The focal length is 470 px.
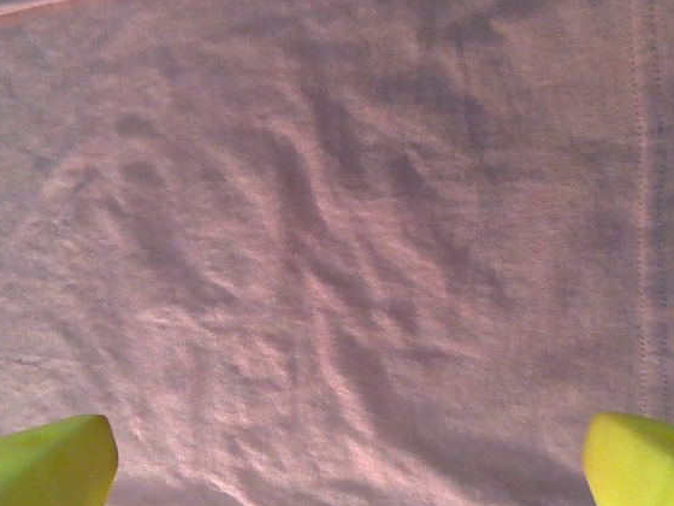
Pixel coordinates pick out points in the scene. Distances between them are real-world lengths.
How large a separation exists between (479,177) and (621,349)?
79 mm

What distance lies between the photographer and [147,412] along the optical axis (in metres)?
0.23

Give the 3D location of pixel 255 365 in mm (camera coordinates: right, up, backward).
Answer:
(-36, -50, -209)

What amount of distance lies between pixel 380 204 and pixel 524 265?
0.192ft

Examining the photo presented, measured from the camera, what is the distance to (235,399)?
0.21 meters

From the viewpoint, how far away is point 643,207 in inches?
6.23

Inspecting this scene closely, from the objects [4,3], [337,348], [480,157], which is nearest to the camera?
[480,157]

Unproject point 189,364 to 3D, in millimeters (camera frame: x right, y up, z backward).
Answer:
(-69, -52, -220)

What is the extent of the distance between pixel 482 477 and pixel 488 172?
0.384 feet

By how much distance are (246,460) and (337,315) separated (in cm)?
8.3

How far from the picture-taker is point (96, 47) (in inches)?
8.92

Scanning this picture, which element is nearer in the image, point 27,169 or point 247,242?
point 247,242

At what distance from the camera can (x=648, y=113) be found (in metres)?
0.16

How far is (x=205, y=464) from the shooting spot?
220 mm

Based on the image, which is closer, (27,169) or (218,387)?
(218,387)

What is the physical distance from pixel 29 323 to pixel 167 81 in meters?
0.15

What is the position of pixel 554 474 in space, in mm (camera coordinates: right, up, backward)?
(81, -82, -171)

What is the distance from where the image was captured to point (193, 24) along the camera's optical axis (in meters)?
0.21

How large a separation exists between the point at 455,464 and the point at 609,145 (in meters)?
0.13

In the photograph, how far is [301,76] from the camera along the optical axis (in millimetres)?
195

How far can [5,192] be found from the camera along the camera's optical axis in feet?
0.82

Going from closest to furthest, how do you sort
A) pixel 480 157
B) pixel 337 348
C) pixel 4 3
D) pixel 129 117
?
1. pixel 480 157
2. pixel 337 348
3. pixel 129 117
4. pixel 4 3

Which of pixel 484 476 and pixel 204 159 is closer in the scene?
pixel 484 476
